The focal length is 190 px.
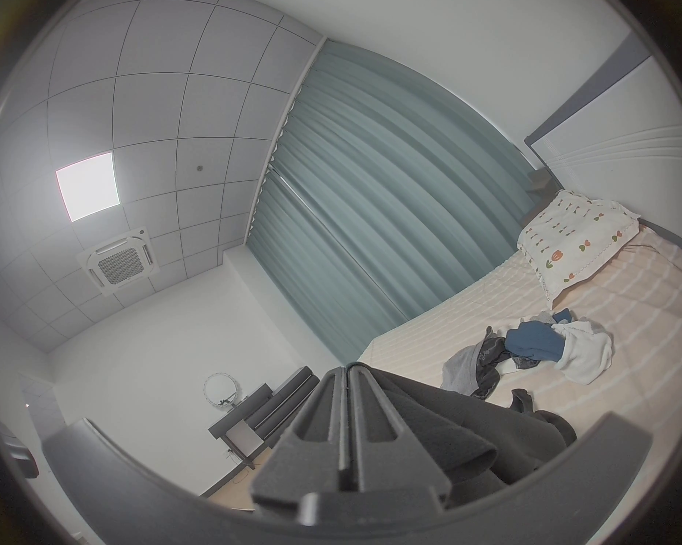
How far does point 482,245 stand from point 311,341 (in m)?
2.69

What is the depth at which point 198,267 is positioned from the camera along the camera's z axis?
279.7 cm

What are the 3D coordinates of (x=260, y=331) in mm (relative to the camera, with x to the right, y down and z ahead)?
(-1334, 976, 2933)

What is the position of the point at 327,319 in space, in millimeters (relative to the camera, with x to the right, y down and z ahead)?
(-195, 685, 2716)

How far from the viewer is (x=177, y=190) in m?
1.55

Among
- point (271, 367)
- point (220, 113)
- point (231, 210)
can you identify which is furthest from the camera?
point (271, 367)

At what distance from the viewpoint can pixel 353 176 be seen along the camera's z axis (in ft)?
5.43

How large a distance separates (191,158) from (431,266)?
2539mm

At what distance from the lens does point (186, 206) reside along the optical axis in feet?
5.90

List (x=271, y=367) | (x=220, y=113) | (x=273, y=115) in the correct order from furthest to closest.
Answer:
(x=271, y=367) > (x=273, y=115) > (x=220, y=113)

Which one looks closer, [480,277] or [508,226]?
[508,226]

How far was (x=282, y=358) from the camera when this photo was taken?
2.86 metres

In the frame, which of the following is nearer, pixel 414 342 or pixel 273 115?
pixel 414 342

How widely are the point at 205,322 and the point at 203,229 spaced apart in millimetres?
1439

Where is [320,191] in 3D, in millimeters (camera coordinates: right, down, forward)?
(-223, -870, 1937)

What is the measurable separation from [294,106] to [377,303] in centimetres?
243.6

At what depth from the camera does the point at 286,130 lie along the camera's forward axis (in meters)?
1.87

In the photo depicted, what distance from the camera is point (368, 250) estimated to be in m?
1.88

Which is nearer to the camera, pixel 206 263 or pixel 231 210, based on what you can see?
pixel 231 210

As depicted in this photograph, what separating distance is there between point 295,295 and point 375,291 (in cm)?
146.0

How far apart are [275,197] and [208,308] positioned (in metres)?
2.09

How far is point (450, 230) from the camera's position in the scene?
135.6 centimetres

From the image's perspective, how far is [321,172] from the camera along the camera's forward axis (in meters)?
1.84
